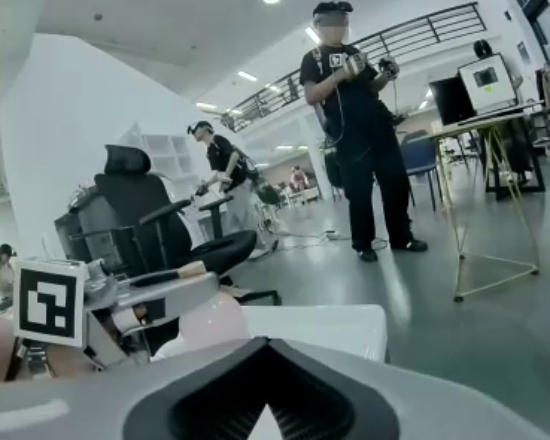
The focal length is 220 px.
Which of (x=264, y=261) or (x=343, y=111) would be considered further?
(x=264, y=261)

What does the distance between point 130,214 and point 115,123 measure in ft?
6.802

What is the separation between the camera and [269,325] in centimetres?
25.0

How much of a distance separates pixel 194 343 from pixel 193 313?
35 millimetres

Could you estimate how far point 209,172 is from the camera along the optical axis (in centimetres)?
345.9

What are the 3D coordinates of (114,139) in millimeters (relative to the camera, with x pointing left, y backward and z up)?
(1839, -2191, 945)

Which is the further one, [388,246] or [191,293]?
[388,246]

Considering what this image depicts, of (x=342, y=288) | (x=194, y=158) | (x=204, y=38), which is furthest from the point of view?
(x=204, y=38)

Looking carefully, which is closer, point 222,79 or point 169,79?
point 169,79

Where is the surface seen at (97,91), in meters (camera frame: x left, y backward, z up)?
(2.105, -2.077, 1.565)

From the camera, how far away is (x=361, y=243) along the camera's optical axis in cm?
148.6

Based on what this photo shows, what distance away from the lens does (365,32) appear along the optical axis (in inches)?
176.90

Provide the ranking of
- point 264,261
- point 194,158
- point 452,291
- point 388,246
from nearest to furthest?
1. point 452,291
2. point 388,246
3. point 264,261
4. point 194,158

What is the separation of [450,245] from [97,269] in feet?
5.363

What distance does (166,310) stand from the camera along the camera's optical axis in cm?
18.8

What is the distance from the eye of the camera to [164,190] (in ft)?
4.525

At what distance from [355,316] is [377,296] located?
94.7cm

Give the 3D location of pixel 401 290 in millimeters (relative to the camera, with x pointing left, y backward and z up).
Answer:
(-616, -984, -335)

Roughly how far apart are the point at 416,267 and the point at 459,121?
1.688m

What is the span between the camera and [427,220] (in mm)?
1779

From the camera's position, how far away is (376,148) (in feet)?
4.168

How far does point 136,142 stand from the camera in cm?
229.3

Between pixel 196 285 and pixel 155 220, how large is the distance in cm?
74.2
